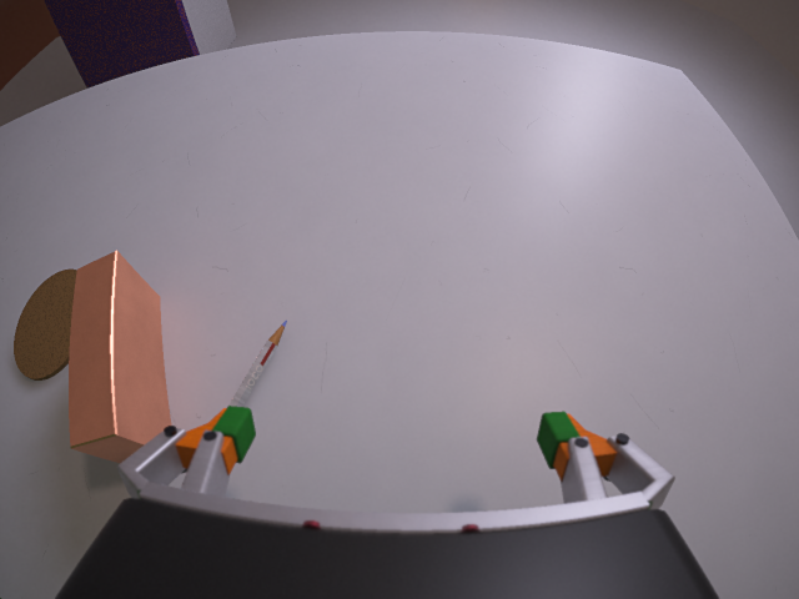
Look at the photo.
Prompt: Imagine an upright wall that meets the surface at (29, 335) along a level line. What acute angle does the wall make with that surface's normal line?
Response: 0°

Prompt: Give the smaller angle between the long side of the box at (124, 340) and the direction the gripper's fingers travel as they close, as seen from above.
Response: 68°

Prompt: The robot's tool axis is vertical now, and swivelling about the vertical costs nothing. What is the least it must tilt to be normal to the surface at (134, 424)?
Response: 90°

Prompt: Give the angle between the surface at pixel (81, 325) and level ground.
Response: 0°

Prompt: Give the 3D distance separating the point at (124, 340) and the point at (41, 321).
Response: 145 millimetres

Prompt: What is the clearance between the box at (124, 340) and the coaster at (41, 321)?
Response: 32 millimetres

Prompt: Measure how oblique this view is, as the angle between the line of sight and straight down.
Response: 29°

